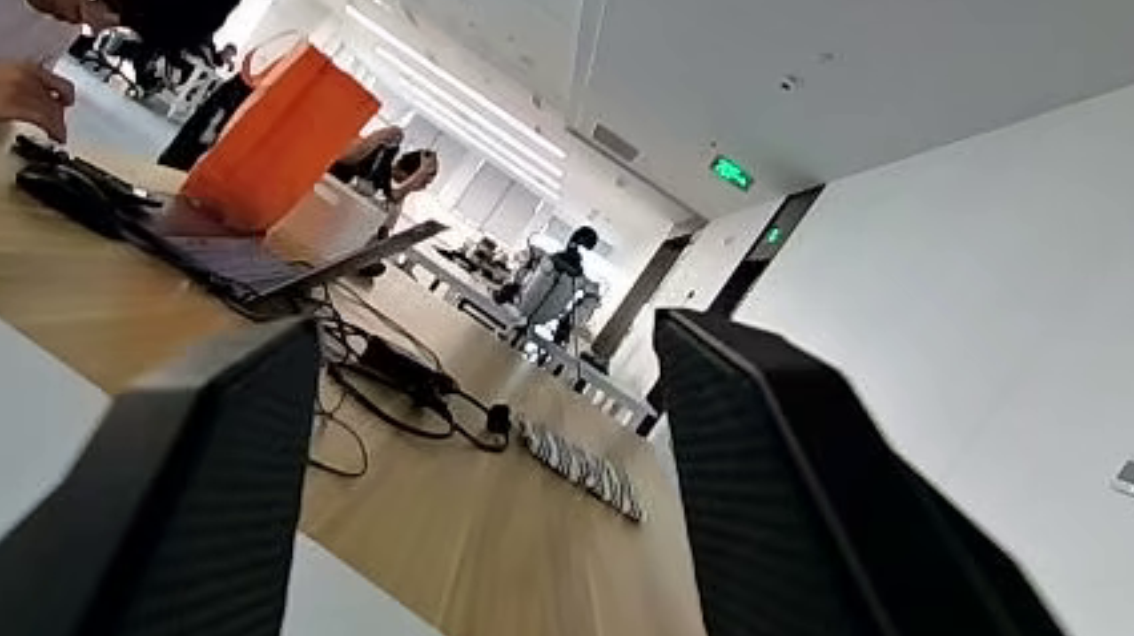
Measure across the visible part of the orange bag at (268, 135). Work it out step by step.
Real span ≈ 13.0 cm
Opposite edges: (241, 112), (318, 177)
Span in the image = √((318 - 241)² + (177 - 112)²) = 101 px
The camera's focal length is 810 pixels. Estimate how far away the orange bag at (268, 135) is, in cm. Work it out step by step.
Depth = focal length · real span / span in the image = 810 · 13.0 / 101 = 104.3 cm
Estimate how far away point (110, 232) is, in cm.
79.5
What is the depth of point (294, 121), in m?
1.075
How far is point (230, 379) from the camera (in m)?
0.077
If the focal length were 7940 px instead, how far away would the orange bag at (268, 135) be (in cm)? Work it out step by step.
Depth = focal length · real span / span in the image = 7940 · 13.0 / 101 = 1022.0 cm
